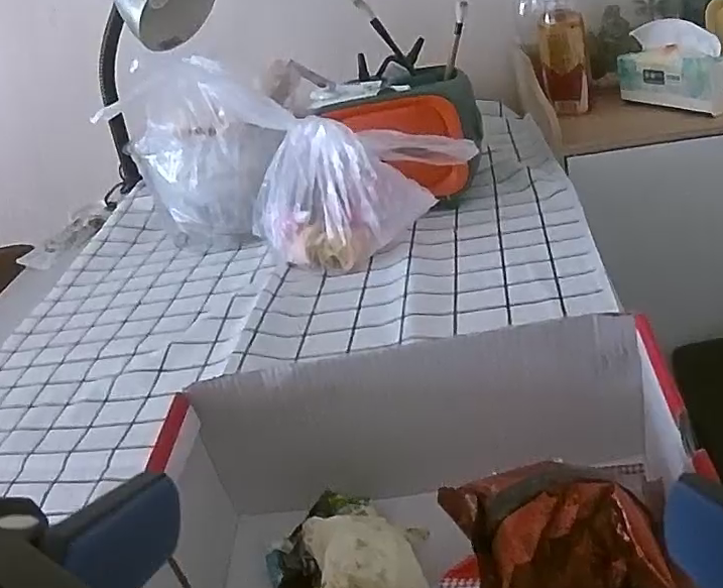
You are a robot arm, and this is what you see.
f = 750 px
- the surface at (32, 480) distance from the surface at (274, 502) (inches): 9.6
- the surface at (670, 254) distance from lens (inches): 37.8
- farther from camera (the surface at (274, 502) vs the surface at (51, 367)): surface at (51, 367)
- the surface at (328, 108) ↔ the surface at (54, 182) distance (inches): 29.1
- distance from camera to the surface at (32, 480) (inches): 22.8
